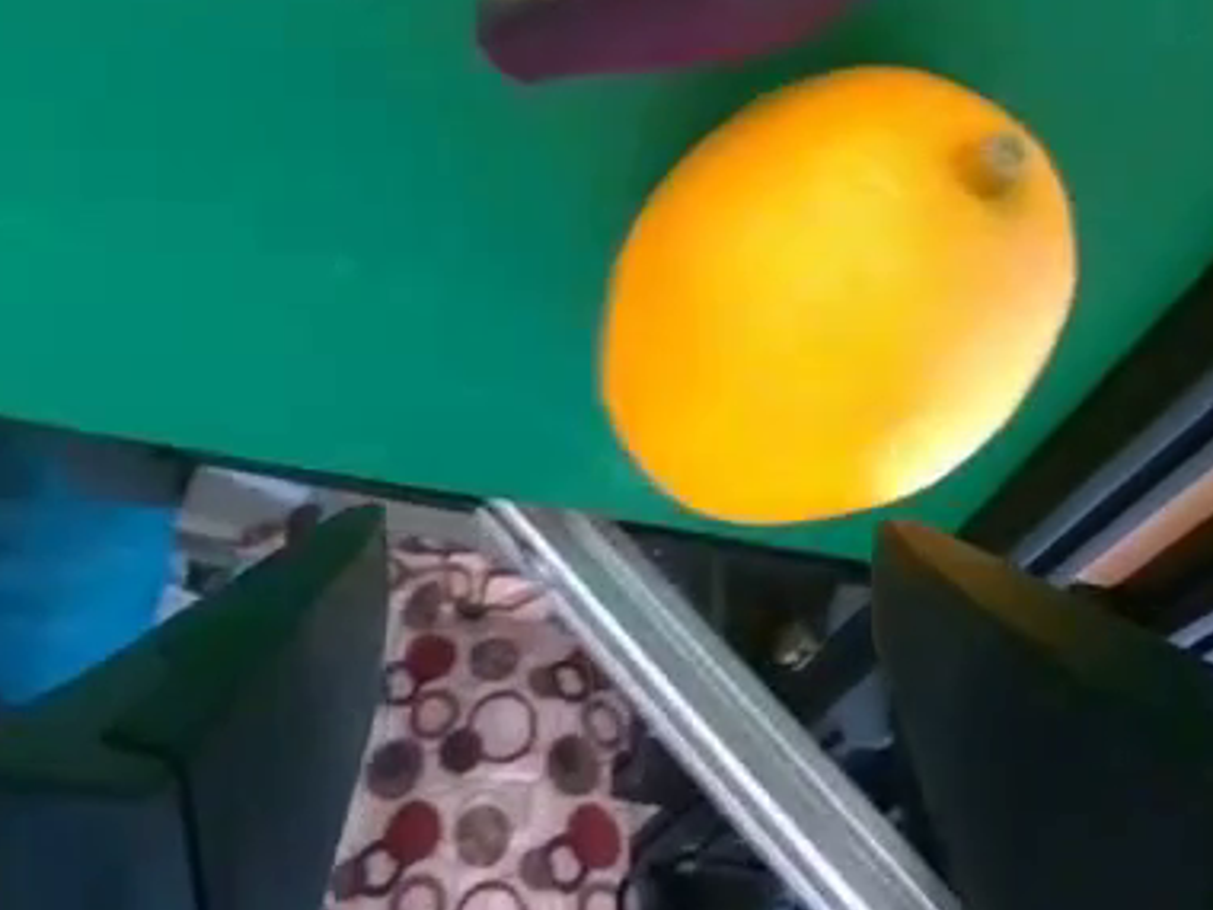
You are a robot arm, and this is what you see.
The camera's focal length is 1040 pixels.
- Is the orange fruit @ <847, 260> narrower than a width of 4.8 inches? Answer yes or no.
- yes
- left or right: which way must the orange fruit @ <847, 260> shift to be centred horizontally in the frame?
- left
